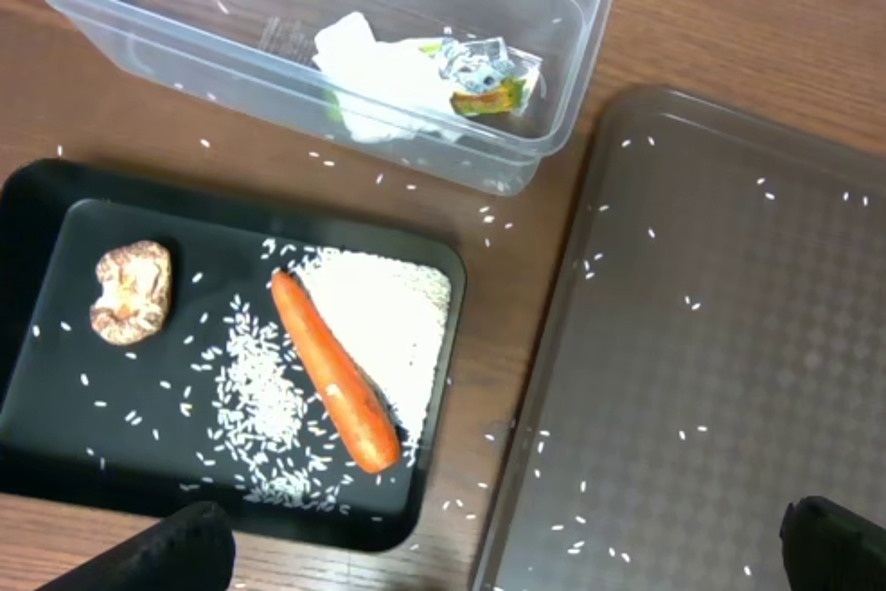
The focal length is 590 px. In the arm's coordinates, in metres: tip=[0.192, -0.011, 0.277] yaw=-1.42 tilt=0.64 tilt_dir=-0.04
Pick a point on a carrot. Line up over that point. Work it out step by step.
Carrot: at (354, 406)
Spot straight below the gripper: (445, 451)
Offset right in the picture ≈ -0.056 m
Offset up in the picture ≈ 0.027 m
Picture right, in the arm's axes = (cos(yaw), sin(yaw)) = (cos(-1.42), sin(-1.42)) = (0.150, -0.989)
Picture up, in the arm's axes = (-sin(yaw), cos(yaw)) = (0.989, 0.150)
Move = offset right × picture right + offset up × picture up = -0.056 × (0.150, -0.989) + 0.027 × (0.989, 0.150) = (0.018, 0.059) m
Target = tip + move = (0.192, -0.011) + (0.018, 0.059) = (0.210, 0.048) m
Length of the move = √(0.018² + 0.059²) = 0.062 m
Lined up before moving (within 0.02 m)? 0.062 ≥ 0.02, so no
